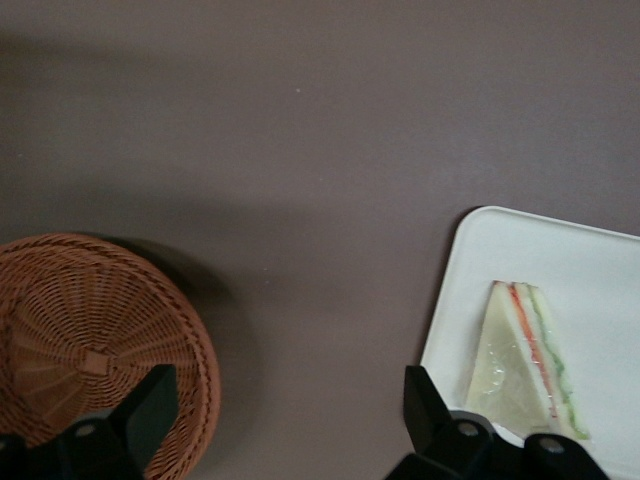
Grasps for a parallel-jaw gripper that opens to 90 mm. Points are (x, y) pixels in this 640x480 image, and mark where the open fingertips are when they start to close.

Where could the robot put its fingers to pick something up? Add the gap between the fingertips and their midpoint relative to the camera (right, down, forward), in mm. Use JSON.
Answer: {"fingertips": [[495, 377], [587, 364]], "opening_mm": 85, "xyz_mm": [207, 119, 364]}

